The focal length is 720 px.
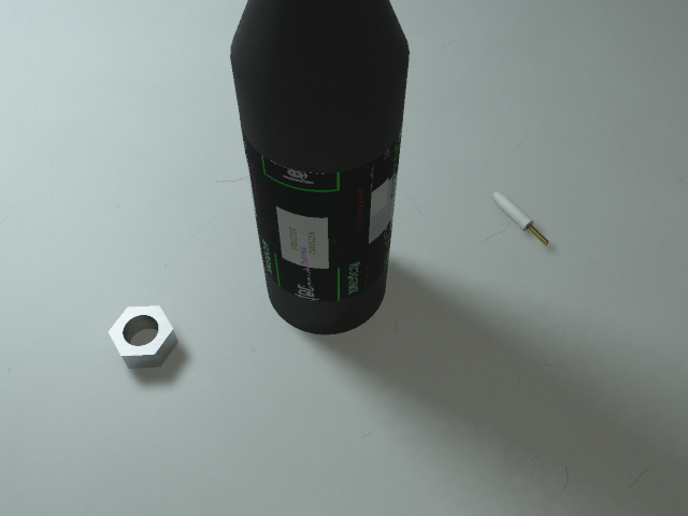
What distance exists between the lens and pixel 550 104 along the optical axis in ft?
1.81

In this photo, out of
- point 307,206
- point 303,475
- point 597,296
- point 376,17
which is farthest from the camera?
point 597,296

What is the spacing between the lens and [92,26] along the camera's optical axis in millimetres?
597

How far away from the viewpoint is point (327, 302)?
1.331 feet

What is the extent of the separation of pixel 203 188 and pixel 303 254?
0.16 metres

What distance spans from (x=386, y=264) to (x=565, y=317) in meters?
0.12

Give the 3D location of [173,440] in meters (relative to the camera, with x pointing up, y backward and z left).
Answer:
(-0.101, -0.401, 0.094)

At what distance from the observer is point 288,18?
0.27 metres

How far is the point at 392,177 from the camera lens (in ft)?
1.14

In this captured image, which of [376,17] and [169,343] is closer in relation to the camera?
[376,17]

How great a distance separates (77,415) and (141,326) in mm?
61

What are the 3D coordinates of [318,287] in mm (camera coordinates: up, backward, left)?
(-16, -392, 14)

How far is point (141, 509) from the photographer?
38.0cm

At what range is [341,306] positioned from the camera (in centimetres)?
41.2

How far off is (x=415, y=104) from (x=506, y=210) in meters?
0.12

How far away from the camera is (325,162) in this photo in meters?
0.31
